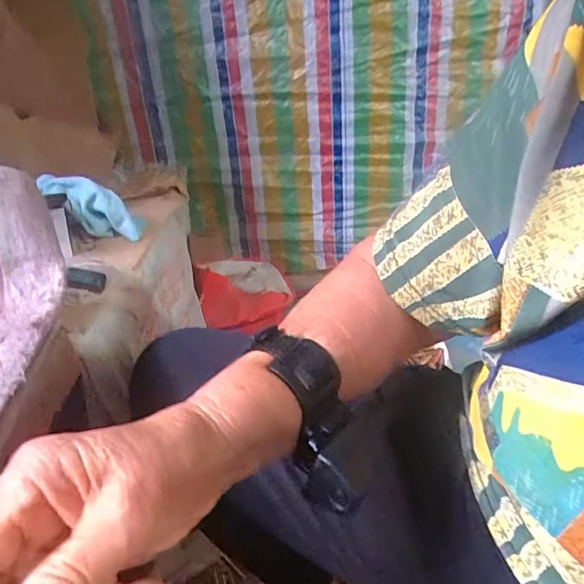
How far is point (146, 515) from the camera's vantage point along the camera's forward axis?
16.6 cm

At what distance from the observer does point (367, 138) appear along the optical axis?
1.188 meters

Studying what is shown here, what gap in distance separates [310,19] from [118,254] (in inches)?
30.51

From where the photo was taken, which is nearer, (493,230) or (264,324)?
(493,230)

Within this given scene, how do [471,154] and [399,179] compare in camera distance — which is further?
[399,179]

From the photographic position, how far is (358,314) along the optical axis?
0.955ft

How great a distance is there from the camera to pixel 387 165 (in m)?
1.219

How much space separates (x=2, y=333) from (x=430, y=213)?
0.336 metres

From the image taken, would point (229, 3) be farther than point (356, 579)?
Yes

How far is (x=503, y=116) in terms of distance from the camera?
0.236 metres

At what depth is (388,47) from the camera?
3.696ft

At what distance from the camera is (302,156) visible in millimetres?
1222

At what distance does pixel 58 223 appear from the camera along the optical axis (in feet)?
2.023

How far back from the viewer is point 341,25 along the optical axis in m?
1.071

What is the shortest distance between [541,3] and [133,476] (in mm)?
1369

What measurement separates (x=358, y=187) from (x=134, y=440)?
3.746 ft

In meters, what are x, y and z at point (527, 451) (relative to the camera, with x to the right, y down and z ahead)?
(0.115, 0.078, 0.226)

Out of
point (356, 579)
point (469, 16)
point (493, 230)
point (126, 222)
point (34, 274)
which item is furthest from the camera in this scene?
point (469, 16)

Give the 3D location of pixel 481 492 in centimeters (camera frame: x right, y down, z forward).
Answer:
(11.6, 12.3, 28.3)

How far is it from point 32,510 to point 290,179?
44.58 inches

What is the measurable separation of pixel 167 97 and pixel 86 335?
0.889 m

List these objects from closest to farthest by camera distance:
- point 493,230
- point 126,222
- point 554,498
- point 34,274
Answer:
point 554,498 < point 493,230 < point 34,274 < point 126,222

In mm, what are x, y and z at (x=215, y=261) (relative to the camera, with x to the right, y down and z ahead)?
(-205, -82, 1235)
